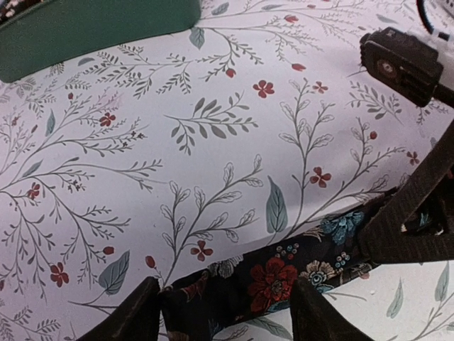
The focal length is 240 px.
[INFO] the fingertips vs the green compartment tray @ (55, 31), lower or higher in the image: Lower.
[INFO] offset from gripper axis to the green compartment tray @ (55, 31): 0.170 meters to the left / 0.134 meters up.
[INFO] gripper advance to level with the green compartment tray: 0.152 meters.
